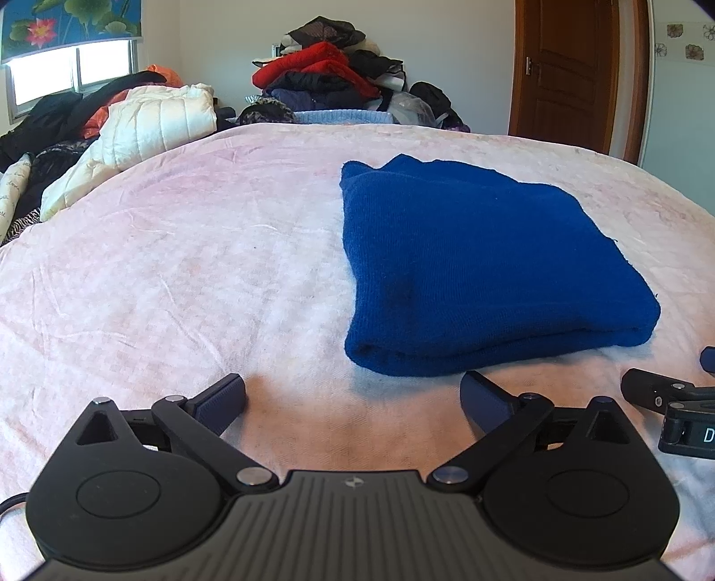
Q: Quick one: depth of the bed at column 178, row 267, in millimeters?
A: Close to 223 mm.
Q: Verify: the sweater at column 483, row 267 has smaller depth from the camera than the jacket at column 148, row 130.
A: yes
Q: Tell me the depth offset from the spot at column 559, row 279 to the spot at column 428, row 150. Report lengths in millimeters.
A: The spot at column 428, row 150 is 324 mm farther back.
Q: How far does the camera sit from the spot at column 143, row 399, in millimeters?
A: It's 135 mm away.
Q: Which one is closer up, the spot at column 449, row 107 or the spot at column 632, row 304?
A: The spot at column 632, row 304, by the look of it.
Q: depth from camera for the spot at column 451, row 113
Report lengths in millimeters.
A: Depth: 1672 mm.
Q: Need depth of the spot at column 506, row 370 from the camera. Report lengths in millimeters.
A: It's about 154 mm away.
